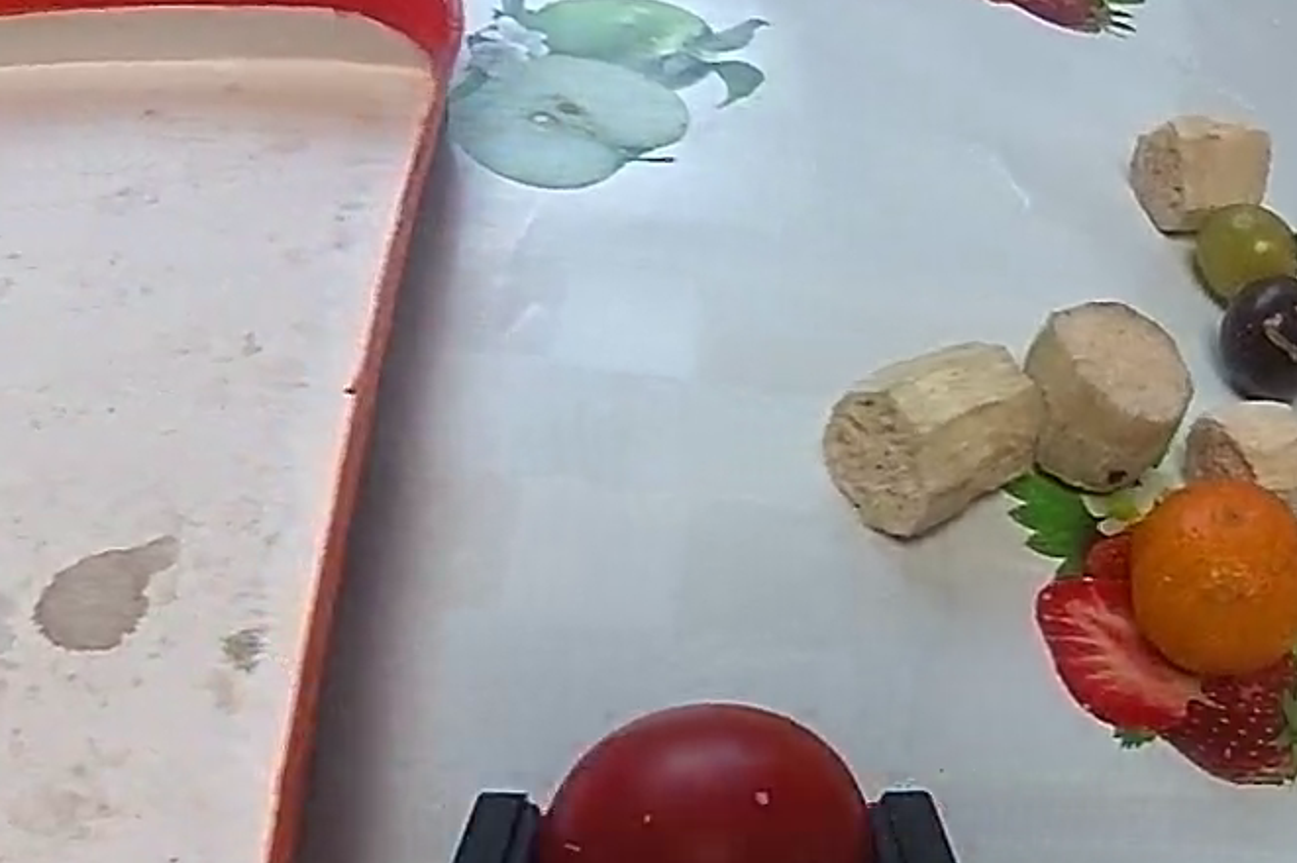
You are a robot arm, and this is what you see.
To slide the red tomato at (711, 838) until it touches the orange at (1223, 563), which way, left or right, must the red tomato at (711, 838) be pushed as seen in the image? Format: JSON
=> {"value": "right"}
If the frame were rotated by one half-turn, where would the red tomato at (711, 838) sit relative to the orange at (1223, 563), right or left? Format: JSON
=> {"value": "right"}
